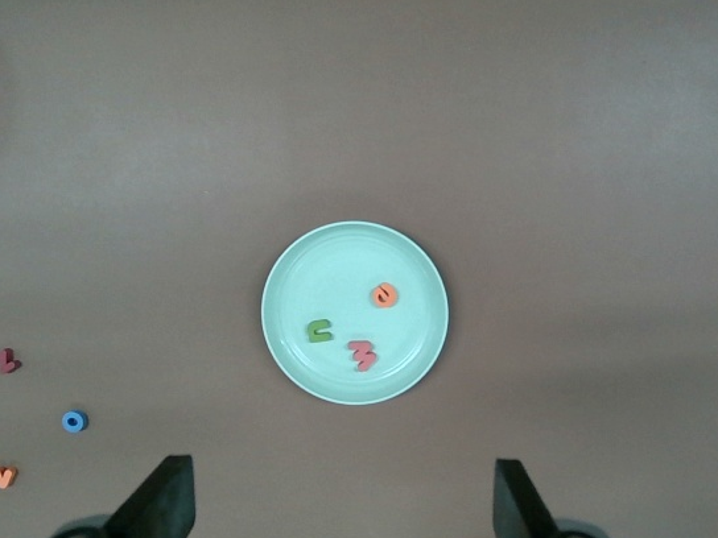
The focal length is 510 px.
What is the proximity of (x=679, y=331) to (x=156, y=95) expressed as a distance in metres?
0.625

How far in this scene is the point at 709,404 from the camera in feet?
1.807

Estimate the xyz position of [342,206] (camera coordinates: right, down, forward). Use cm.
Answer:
(-1.7, -6.7, 55.7)

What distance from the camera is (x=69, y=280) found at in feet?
1.929

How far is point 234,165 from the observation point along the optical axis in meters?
0.560

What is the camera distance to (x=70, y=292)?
0.590 metres

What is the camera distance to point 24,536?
24.77 inches

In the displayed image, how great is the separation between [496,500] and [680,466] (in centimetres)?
56.2

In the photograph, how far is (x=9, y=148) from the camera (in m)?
0.577

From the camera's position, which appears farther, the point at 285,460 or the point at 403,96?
the point at 285,460

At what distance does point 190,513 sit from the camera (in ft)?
0.484

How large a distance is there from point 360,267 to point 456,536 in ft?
1.117

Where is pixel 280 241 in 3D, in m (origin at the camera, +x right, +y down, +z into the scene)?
(-0.086, -0.029, 0.566)

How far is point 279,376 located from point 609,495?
1.336 ft

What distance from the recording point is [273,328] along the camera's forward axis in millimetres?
558

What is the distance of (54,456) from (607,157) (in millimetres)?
719

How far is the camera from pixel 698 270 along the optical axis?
0.537 m

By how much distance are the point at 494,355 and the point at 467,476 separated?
0.148 metres

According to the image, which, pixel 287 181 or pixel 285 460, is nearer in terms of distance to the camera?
pixel 287 181

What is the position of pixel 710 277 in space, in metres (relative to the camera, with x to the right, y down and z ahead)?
(0.384, 0.009, 0.536)

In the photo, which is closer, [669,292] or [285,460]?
[669,292]
